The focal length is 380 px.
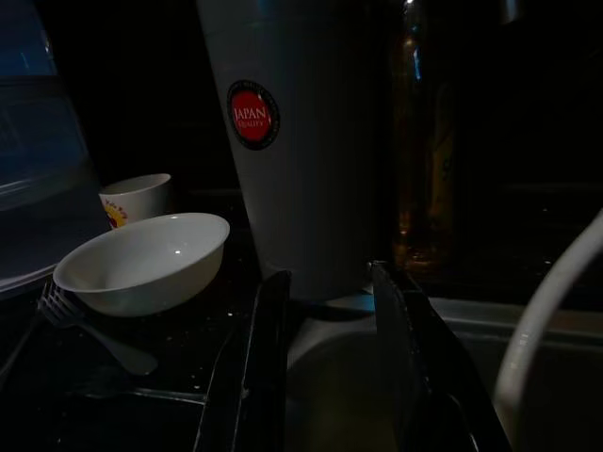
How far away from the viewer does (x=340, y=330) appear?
32.5 cm

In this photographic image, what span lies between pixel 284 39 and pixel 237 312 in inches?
8.41

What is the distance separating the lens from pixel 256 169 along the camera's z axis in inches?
11.50

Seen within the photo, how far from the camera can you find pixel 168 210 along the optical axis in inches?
18.20

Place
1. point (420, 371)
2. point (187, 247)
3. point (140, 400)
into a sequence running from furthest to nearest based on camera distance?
point (187, 247) > point (140, 400) > point (420, 371)

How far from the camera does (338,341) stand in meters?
0.320

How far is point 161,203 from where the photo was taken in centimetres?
45.3

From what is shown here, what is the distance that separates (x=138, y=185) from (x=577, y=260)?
0.456 metres

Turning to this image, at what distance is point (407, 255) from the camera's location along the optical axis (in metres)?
0.345

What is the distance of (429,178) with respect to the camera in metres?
0.312

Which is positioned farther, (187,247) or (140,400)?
(187,247)

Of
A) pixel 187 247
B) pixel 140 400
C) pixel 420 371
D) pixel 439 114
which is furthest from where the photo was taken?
pixel 187 247

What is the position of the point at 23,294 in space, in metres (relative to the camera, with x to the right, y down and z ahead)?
(-0.298, 0.080, 0.407)

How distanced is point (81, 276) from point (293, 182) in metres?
0.223

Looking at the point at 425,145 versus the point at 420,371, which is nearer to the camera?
the point at 420,371

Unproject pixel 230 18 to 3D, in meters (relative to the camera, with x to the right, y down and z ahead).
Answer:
(-0.048, -0.135, 0.257)

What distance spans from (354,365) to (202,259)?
15.2 cm

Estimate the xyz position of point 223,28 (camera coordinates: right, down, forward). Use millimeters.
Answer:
(-54, -131, 262)

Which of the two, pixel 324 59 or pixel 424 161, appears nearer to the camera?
pixel 324 59

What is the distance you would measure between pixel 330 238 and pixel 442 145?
11.7cm

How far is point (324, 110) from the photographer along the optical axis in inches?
10.35

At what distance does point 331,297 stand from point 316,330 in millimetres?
33

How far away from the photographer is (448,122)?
30.2 centimetres
